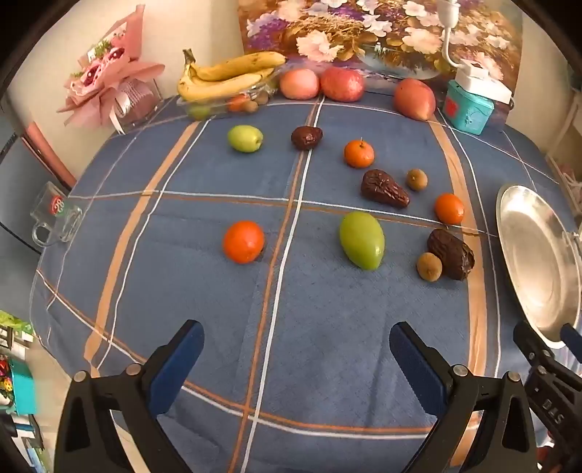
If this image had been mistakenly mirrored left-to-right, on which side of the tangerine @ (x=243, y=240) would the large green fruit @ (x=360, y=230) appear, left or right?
left

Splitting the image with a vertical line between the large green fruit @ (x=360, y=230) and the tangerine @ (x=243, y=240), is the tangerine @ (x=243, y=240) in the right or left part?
left

